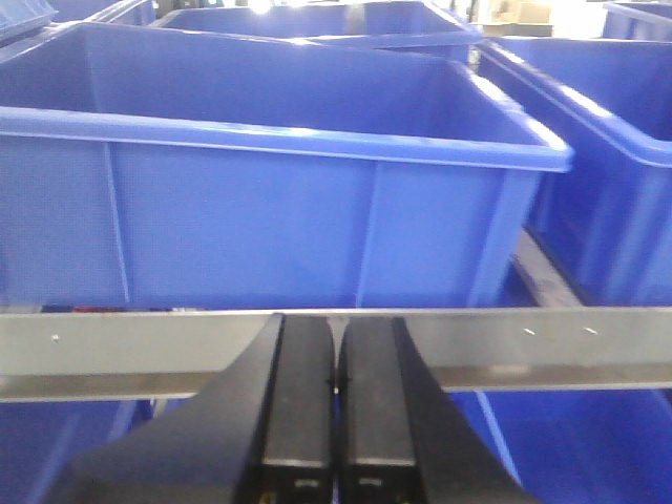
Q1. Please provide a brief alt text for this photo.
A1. Gripper facing blue bins on a metal frame

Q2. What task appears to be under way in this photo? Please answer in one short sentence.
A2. The gripper appears to be positioned in front of blue bins, possibly for a picking or placing task.

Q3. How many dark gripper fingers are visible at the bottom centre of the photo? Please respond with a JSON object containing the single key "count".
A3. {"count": 2}

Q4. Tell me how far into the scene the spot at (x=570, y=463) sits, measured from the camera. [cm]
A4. 94.6 cm

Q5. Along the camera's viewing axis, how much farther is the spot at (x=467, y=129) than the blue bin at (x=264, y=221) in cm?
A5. 16.5 cm

